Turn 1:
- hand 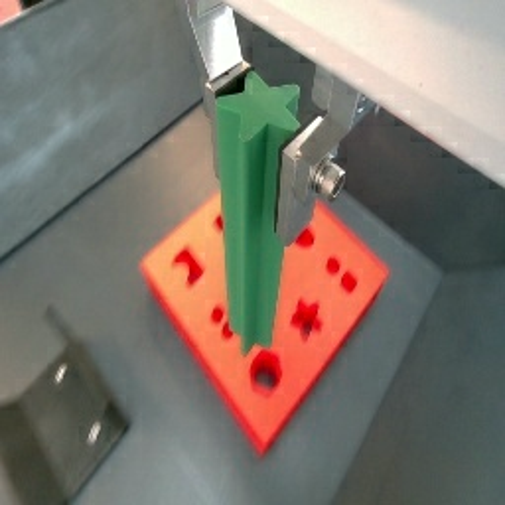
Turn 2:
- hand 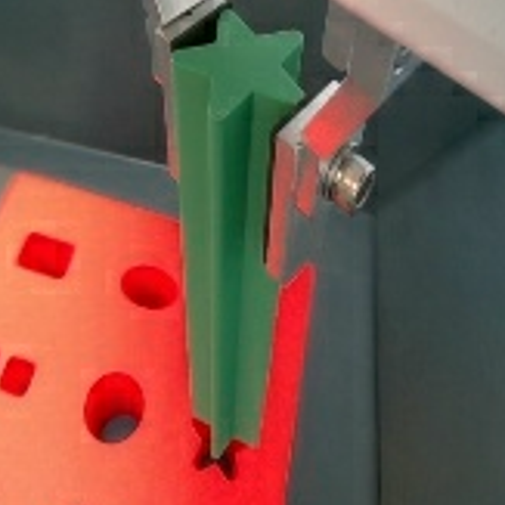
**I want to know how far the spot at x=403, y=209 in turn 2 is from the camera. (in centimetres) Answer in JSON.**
{"answer_cm": 42.8}

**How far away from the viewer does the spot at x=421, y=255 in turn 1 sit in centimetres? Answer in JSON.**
{"answer_cm": 47.1}

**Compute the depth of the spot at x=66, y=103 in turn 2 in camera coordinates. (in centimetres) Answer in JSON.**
{"answer_cm": 42.2}

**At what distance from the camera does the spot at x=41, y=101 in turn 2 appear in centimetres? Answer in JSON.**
{"answer_cm": 42.3}

